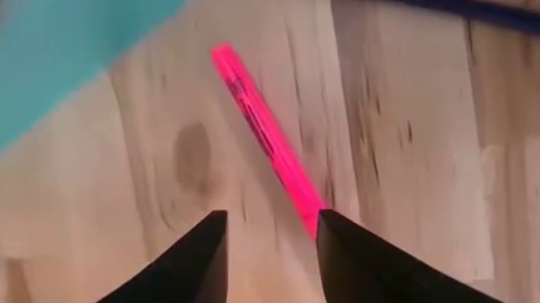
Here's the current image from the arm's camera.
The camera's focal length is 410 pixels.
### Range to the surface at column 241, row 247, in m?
0.169 metres.

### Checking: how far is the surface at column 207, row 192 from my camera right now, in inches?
6.7 inches.

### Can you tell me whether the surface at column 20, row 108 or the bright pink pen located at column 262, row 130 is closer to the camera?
The bright pink pen located at column 262, row 130.

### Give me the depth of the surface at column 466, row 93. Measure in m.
0.150 metres.

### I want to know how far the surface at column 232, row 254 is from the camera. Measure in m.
0.170 metres.

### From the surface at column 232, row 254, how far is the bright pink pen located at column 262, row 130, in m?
0.054 metres.

